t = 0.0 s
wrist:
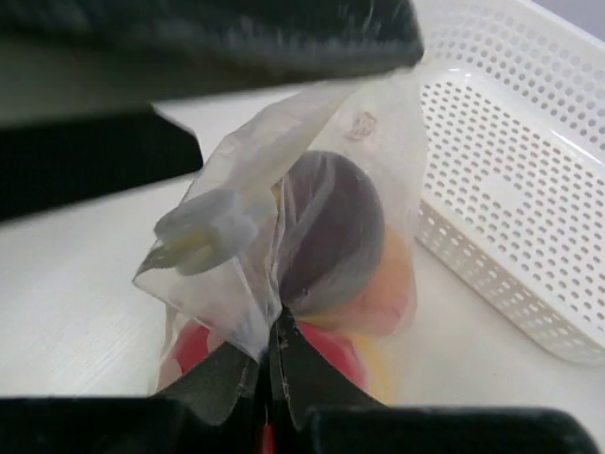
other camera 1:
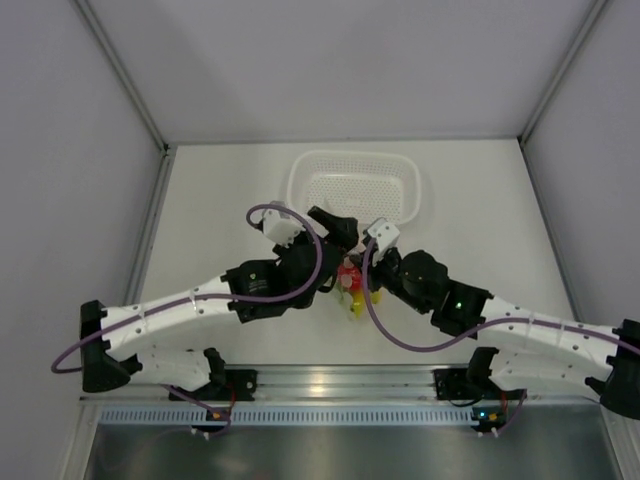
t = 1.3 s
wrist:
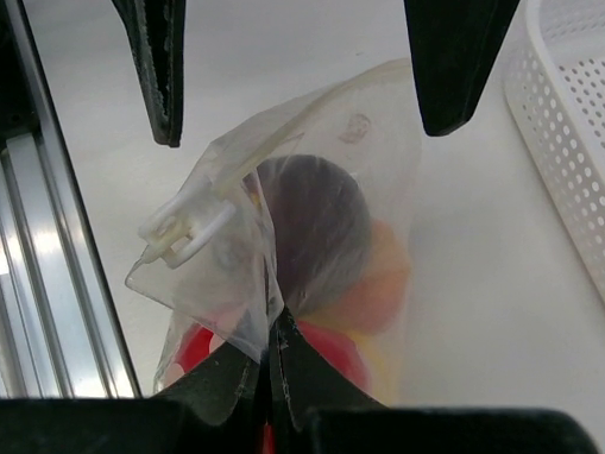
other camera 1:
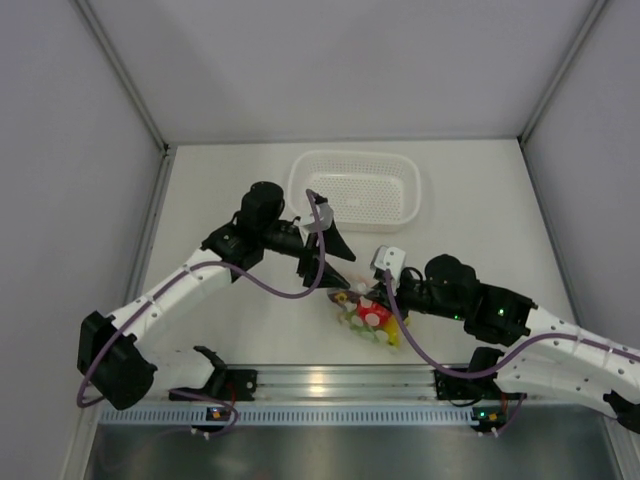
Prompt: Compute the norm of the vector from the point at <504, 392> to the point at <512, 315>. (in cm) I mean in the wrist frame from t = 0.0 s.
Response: 5.7 cm

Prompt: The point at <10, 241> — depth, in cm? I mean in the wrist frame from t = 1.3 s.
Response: 35.4 cm

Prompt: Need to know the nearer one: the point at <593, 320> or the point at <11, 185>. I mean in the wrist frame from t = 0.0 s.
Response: the point at <11, 185>

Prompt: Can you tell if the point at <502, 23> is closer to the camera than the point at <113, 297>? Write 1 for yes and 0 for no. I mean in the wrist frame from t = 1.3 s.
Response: 1

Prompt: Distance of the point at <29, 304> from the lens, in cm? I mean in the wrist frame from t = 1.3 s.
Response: 33.9 cm

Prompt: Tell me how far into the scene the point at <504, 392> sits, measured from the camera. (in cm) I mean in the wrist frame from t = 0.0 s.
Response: 34.2 cm

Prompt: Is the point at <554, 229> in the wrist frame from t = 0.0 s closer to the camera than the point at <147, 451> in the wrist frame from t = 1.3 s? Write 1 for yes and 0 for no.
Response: 0

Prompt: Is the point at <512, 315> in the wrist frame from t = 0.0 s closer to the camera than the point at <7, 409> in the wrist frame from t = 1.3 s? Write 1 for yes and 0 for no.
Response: 0

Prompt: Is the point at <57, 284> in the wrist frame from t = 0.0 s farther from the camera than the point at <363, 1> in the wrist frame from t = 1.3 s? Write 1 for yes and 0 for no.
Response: 0

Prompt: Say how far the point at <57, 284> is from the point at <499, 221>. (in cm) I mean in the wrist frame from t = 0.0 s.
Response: 37.7 cm

